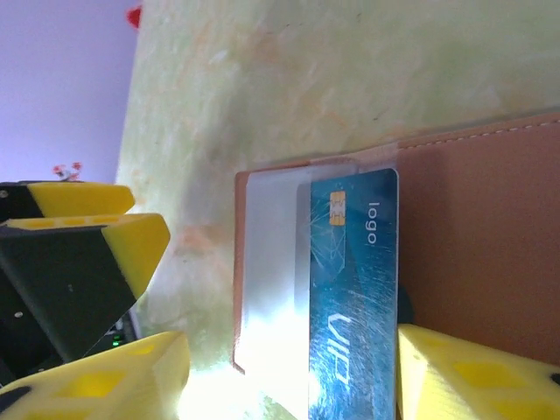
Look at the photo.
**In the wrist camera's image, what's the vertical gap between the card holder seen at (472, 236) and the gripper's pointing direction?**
1.1 inches up

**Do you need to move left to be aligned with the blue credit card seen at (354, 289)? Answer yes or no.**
No

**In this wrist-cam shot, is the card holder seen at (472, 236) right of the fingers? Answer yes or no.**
Yes

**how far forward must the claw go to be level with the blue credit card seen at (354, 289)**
0.4 inches

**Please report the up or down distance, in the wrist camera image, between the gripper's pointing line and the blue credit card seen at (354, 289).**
0.4 inches up

